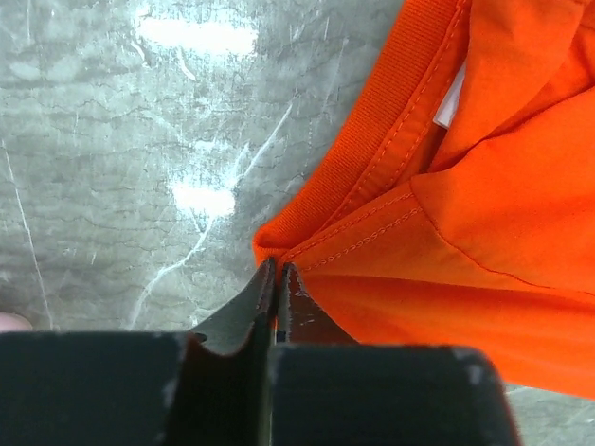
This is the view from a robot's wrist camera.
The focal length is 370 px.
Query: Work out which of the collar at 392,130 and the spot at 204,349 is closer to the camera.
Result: The nearer one is the spot at 204,349.
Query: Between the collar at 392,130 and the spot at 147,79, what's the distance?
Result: ~0.089 m
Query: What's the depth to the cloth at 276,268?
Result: Maybe 0.137 m.
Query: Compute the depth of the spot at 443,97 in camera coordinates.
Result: It's 0.128 m away.
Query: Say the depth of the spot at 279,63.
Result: Roughly 0.129 m.
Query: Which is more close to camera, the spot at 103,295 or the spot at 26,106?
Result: Closer: the spot at 26,106
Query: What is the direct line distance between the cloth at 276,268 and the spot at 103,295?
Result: Roughly 0.087 m.
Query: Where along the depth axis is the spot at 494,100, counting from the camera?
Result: Estimated at 0.120 m.
